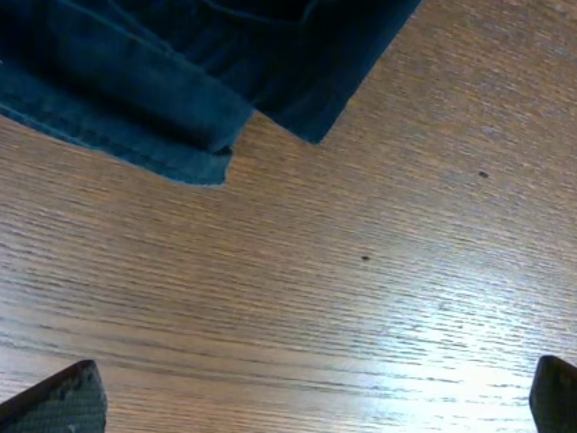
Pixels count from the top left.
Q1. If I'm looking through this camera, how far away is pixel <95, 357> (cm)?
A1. approximately 17.1 cm

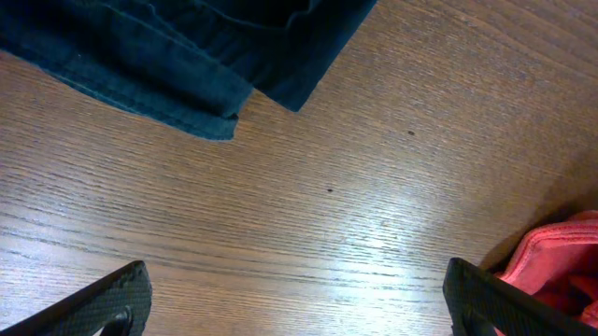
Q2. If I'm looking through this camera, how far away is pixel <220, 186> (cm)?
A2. approximately 15.7 cm

